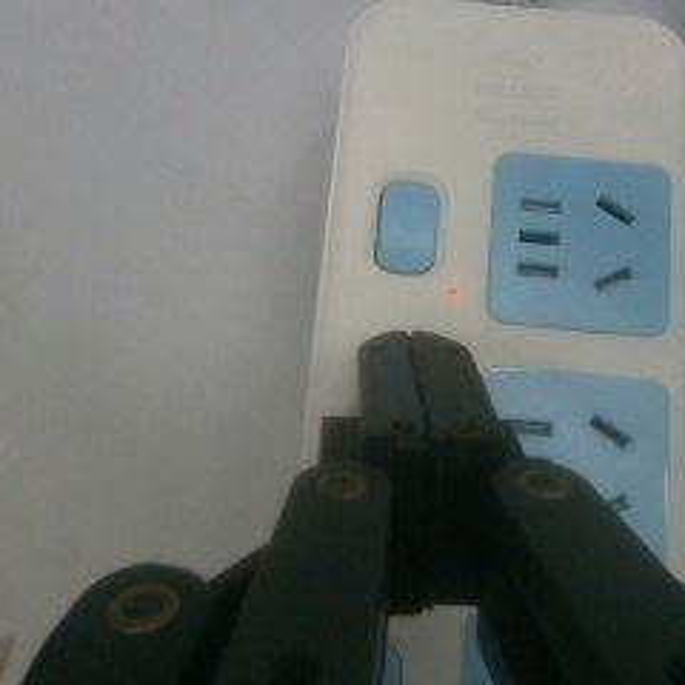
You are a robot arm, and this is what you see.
Width-wise, the blue switch comes in at 0.011 meters.
The real-world length of the blue switch comes to approximately 0.018 meters.
